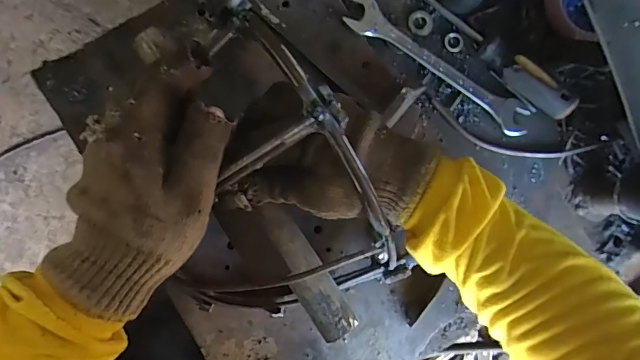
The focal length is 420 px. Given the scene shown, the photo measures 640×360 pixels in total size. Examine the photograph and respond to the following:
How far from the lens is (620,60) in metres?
0.380

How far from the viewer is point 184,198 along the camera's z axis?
9.36 inches

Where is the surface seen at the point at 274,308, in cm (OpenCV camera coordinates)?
(-4.0, 11.2, 36.4)

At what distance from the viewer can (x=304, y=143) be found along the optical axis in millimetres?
283

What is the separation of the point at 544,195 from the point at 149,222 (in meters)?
0.375

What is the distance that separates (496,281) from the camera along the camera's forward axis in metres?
0.276

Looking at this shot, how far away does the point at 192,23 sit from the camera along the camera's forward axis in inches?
15.42

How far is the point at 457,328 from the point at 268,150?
0.275 metres

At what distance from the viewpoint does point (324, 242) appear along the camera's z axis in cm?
38.7

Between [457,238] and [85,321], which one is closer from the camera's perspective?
[85,321]

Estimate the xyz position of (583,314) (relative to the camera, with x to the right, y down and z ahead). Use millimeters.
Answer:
(162, 83, 256)

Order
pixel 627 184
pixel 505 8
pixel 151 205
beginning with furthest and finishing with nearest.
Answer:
pixel 505 8 → pixel 627 184 → pixel 151 205

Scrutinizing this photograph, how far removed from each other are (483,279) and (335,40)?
25.0 centimetres

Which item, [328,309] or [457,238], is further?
[328,309]

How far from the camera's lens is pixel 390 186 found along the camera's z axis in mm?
288

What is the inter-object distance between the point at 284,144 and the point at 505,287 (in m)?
0.172

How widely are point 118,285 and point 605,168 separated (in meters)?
0.470

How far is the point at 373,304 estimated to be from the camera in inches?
15.05

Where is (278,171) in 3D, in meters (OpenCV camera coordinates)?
(-0.030, -0.006, 0.302)

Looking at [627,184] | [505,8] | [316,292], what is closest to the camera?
[316,292]

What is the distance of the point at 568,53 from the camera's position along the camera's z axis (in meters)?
0.405

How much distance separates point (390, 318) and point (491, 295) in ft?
0.394

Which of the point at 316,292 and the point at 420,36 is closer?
the point at 316,292
